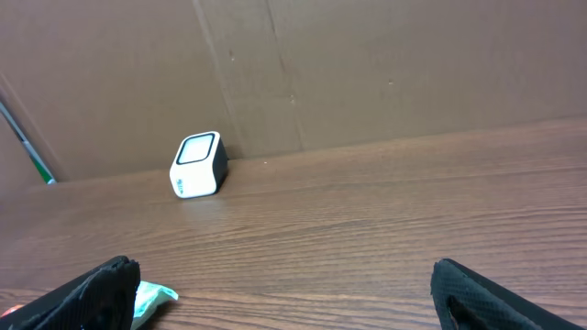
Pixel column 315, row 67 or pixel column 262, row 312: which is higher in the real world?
It's pixel column 315, row 67.
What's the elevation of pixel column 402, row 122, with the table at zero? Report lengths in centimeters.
It's 3.2 centimeters up.
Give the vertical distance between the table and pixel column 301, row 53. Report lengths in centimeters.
It's 19.8 centimeters up.
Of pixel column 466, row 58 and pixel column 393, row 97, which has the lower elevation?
It's pixel column 393, row 97.
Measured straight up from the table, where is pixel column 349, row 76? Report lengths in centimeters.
It's 13.8 centimeters up.
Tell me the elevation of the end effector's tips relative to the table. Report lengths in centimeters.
The drop is 18.4 centimeters.
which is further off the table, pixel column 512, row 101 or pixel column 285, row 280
It's pixel column 512, row 101.
